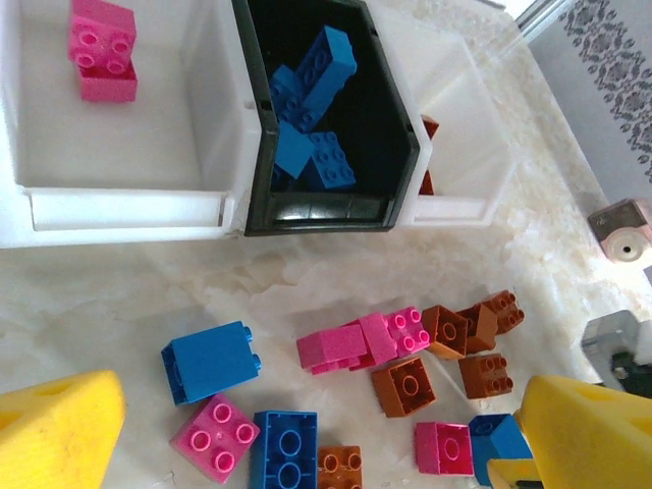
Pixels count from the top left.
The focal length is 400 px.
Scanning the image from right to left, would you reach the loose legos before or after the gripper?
before
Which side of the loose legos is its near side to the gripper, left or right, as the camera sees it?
left
